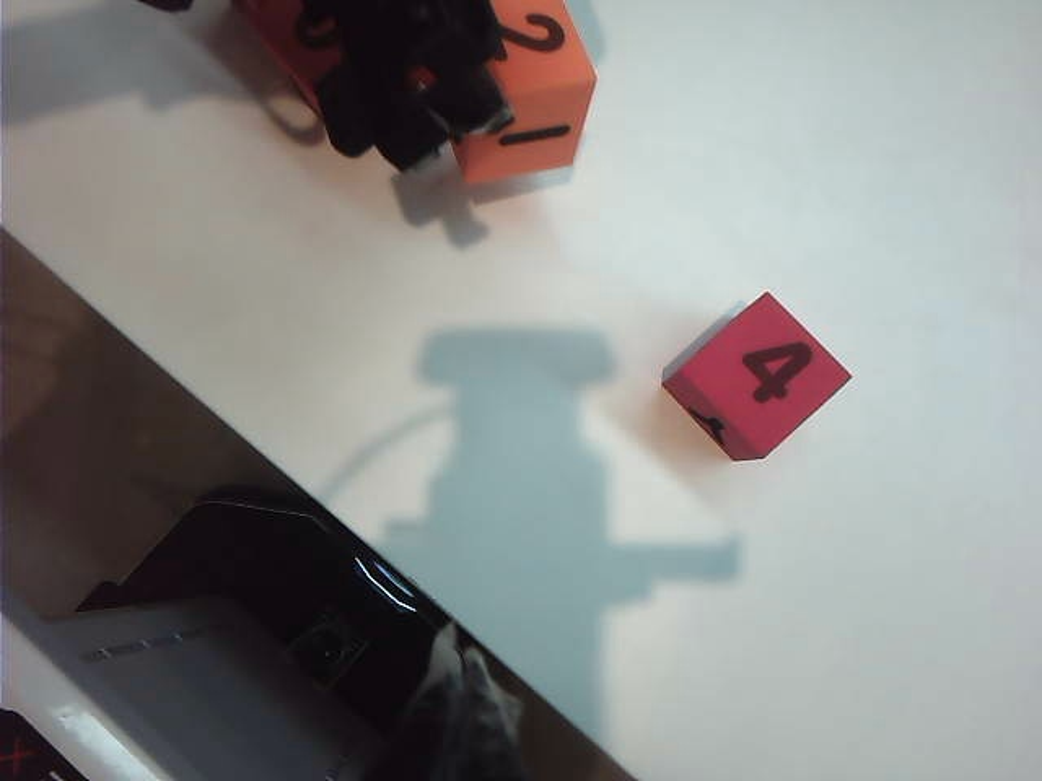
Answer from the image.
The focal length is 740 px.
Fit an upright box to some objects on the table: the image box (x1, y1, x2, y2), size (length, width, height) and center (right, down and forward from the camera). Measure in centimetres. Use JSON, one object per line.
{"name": "red cube", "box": [663, 293, 850, 460], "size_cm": [5.5, 5.0, 5.0], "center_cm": [10.0, -0.3, 33.1]}

